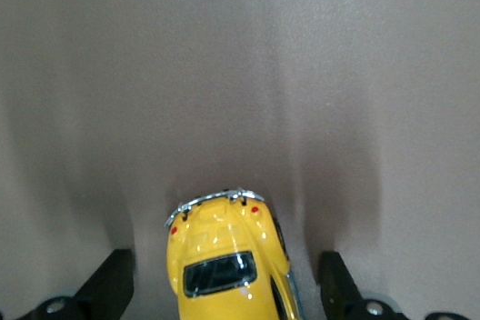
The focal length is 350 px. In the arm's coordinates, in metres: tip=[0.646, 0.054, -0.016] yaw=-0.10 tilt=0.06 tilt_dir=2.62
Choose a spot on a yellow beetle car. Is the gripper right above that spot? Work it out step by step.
Yellow beetle car: pixel (229, 278)
Where the gripper would land: (229, 262)
Gap right in the picture ≈ 0.005 m
Gap up in the picture ≈ 0.015 m (measured parallel to the ground, though from here the point appears below the landing spot)
Picture right, in the arm's axes = (cos(yaw), sin(yaw)) = (cos(-0.10), sin(-0.10)) = (0.995, -0.100)
Picture up, in the arm's axes = (-sin(yaw), cos(yaw)) = (0.100, 0.995)
Move = gap right × picture right + gap up × picture up = 0.005 × (0.995, -0.100) + 0.015 × (0.100, 0.995) = (0.006, 0.014) m
Target = tip + move = (0.646, 0.054) + (0.006, 0.014) = (0.652, 0.068) m
Length of the move = √(0.006² + 0.014²) = 0.015 m
Lined up (within 0.02 m)? 0.015 < 0.02, so yes
